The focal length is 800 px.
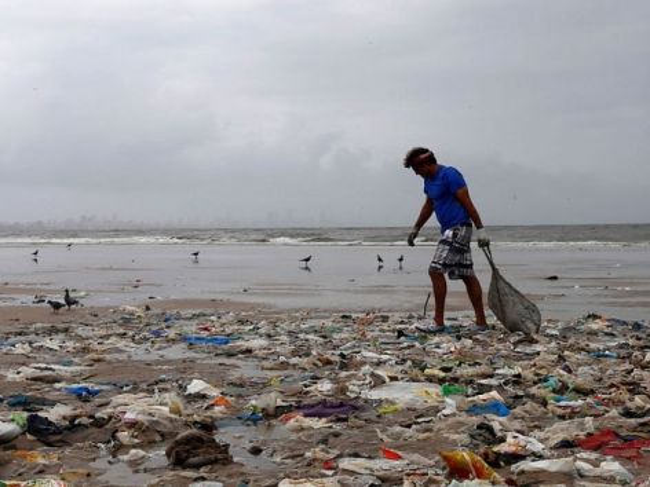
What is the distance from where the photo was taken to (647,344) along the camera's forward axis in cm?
800

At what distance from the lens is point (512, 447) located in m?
3.90

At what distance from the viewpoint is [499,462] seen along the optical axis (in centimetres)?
377

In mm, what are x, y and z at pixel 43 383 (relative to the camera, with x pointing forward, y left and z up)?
(5780, 2087, -1037)

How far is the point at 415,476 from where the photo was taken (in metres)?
3.53

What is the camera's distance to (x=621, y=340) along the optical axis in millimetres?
8387

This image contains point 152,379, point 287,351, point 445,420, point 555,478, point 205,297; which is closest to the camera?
point 555,478

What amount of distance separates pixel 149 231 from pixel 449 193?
226 ft

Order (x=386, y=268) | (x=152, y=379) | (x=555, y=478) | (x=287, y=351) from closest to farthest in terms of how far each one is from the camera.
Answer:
(x=555, y=478), (x=152, y=379), (x=287, y=351), (x=386, y=268)

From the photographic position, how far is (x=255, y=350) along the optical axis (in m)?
7.58

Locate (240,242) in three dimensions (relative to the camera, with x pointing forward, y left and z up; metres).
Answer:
(46.81, 5.01, 0.04)

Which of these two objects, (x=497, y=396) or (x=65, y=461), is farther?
(x=497, y=396)

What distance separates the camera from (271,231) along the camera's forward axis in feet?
215

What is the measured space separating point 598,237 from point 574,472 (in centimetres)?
4639

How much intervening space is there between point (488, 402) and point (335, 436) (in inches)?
47.9

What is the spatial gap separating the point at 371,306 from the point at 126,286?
5882 millimetres

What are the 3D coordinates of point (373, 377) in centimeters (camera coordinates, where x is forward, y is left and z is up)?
(580, -35, -97)

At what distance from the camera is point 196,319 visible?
10403mm

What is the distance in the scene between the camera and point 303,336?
864cm

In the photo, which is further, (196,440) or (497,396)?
(497,396)

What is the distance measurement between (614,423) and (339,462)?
5.66 feet

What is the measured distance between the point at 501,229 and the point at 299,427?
66.4 m

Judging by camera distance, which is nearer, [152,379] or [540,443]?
[540,443]
